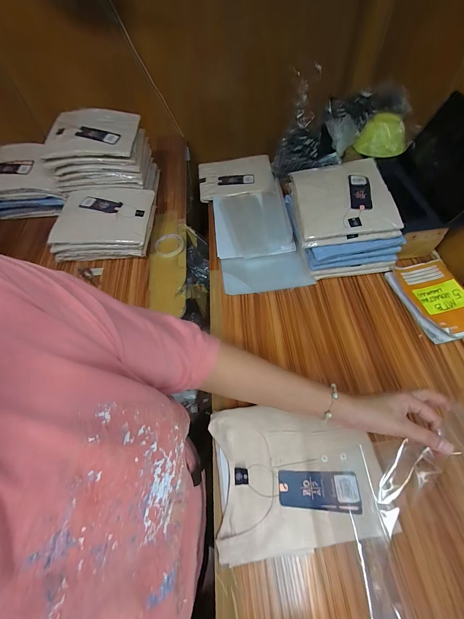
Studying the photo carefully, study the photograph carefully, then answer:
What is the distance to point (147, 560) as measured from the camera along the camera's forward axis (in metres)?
0.215

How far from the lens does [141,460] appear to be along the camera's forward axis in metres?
0.218

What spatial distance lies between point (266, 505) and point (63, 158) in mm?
950

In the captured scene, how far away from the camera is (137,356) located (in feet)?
0.903

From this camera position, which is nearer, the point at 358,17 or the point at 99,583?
the point at 99,583

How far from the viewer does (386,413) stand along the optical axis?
322mm

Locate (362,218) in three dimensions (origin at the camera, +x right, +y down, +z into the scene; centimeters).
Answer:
(29.4, -20.5, 60.4)

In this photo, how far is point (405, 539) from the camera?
43.4 centimetres

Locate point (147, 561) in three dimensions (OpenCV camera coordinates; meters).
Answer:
(-0.067, 0.201, 0.215)

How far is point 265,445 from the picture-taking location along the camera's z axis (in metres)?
0.460

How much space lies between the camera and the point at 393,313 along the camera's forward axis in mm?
603

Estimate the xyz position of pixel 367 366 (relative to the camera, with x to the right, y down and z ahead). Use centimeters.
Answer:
(28.6, 11.9, 56.6)

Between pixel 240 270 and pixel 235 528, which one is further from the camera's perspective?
pixel 240 270

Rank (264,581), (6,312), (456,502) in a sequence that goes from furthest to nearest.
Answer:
(456,502) → (264,581) → (6,312)

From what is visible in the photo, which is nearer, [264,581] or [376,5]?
[264,581]

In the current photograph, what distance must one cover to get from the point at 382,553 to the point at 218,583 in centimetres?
26.9

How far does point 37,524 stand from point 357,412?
0.322m

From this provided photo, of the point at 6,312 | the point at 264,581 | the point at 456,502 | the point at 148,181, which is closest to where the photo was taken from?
the point at 6,312

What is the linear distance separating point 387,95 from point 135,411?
1.088 metres

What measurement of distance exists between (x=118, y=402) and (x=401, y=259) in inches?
29.97

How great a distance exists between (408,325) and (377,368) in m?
0.129

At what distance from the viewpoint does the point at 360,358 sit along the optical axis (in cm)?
57.3

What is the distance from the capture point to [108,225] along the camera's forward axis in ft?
2.426
